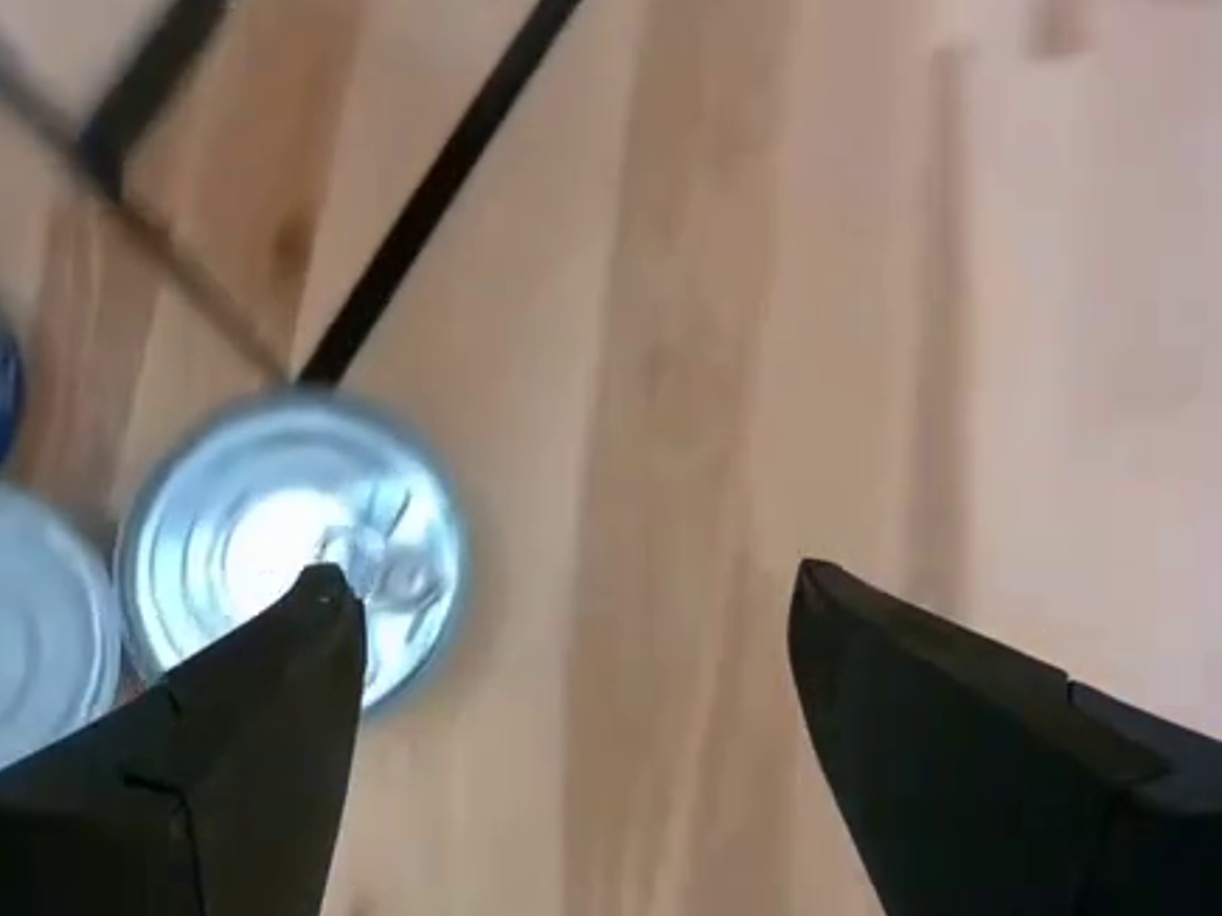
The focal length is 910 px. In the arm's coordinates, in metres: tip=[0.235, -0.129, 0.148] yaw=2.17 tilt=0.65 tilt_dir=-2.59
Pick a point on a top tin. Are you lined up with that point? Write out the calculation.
Top tin: at (304, 484)
Where the gripper would land if it went straight down: (514, 683)
Gap right in the picture ≈ -0.053 m
Gap up in the picture ≈ 0.047 m
Picture right, in the arm's axes = (cos(yaw), sin(yaw)) = (cos(2.17), sin(2.17)) = (-0.564, 0.826)
Picture up, in the arm's axes = (-sin(yaw), cos(yaw)) = (-0.826, -0.564)
Move = gap right × picture right + gap up × picture up = -0.053 × (-0.564, 0.826) + 0.047 × (-0.826, -0.564) = (-0.009, -0.070) m
Goal = tip + move = (0.235, -0.129) + (-0.009, -0.070) = (0.226, -0.199) m
Length of the move = √((-0.009)² + (-0.070)²) = 0.071 m
Lined up (within 0.02 m)? 0.071 ≥ 0.02, so no
